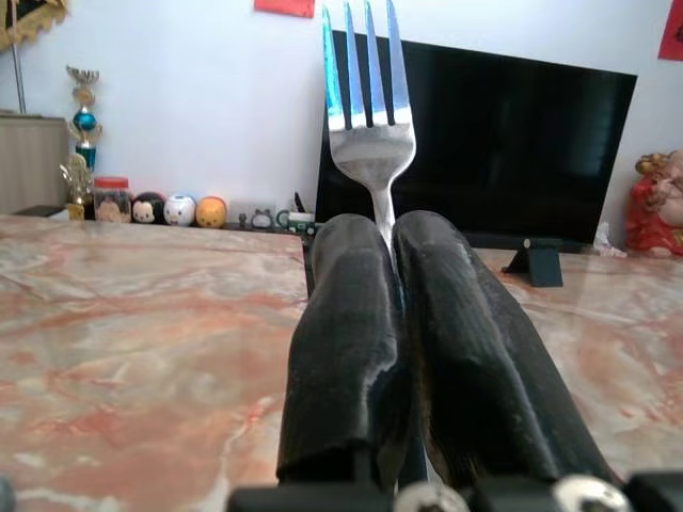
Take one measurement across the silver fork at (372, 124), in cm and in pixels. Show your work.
Physical span ≈ 2.4 cm
Opposite edges: (329, 131), (411, 119)
Span in the image = √((411 − 329)² + (131 − 119)²) = 83 px
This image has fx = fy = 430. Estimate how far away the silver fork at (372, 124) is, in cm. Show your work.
Distance = focal length × physical span / span in the image = 430 × 2.4 / 83 = 12.4 cm
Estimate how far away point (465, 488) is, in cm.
8.0
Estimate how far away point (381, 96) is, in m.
0.121
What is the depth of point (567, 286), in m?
0.765
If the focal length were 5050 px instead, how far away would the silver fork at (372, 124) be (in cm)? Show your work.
Distance = focal length × physical span / span in the image = 5050 × 2.4 / 83 = 146.0 cm
